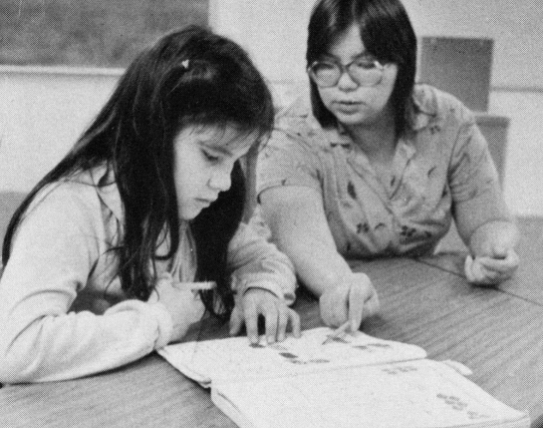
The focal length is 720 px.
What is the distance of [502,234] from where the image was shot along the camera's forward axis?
1.61 m

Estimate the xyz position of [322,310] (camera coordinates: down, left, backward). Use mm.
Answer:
(163, -85, -1219)

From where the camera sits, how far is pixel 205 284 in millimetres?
1111

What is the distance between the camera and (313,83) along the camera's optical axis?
1.66 m

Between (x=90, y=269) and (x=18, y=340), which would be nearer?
(x=18, y=340)

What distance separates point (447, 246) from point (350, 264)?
2.10m

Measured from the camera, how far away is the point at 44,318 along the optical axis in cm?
95

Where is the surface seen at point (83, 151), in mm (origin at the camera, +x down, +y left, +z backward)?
(-100, 300, -1153)

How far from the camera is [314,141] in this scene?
65.7 inches

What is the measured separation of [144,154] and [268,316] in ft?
1.03

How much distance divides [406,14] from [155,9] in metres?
2.86

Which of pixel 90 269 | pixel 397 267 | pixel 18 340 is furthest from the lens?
pixel 397 267

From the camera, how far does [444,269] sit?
1.58 m

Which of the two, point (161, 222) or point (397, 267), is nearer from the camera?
point (161, 222)

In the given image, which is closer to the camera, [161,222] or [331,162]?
[161,222]

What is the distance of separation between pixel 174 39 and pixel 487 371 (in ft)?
2.26

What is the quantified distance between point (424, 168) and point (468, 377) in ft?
2.57

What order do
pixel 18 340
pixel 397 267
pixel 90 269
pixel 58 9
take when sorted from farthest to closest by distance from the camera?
pixel 58 9 → pixel 397 267 → pixel 90 269 → pixel 18 340

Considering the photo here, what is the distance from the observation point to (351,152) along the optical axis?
5.51ft

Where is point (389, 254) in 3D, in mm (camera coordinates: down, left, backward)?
(95, -273, -1685)

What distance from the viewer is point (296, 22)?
4.15 metres

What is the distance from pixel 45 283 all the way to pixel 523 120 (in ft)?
12.8

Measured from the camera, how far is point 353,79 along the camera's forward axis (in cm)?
154
